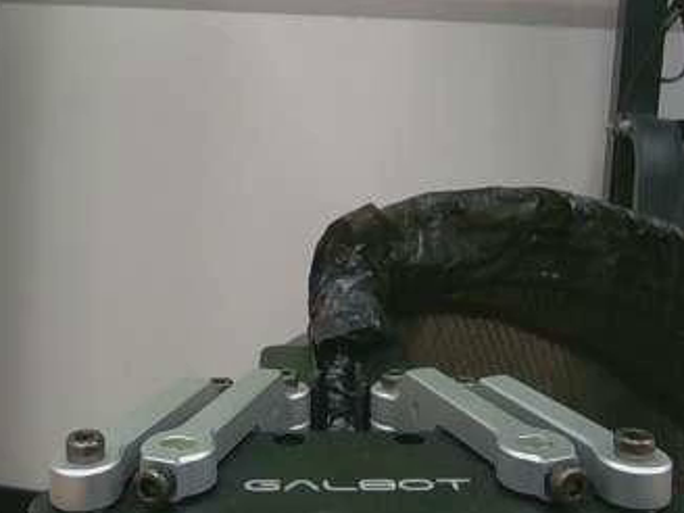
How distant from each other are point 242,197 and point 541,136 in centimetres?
36.2

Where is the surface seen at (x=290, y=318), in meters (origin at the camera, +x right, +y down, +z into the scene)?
(-0.065, 0.073, 1.023)

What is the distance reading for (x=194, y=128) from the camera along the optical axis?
0.993 meters

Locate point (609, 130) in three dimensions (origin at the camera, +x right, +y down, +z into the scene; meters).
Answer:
(0.273, -0.130, 0.850)

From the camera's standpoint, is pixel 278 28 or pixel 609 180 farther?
pixel 278 28

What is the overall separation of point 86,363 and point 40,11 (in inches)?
17.75

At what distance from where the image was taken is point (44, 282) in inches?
40.88

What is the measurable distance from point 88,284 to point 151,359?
0.124m

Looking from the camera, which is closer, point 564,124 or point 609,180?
point 609,180

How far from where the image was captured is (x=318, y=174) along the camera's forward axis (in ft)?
3.259

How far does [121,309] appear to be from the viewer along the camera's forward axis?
103.8 centimetres

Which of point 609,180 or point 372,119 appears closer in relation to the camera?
point 609,180

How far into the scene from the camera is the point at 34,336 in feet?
3.448

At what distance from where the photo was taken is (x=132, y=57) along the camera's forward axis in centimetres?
98.4

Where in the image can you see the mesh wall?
[662,372]

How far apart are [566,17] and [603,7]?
0.043 metres

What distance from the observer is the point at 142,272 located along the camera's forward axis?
1.027 metres

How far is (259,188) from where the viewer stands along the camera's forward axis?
1.001m
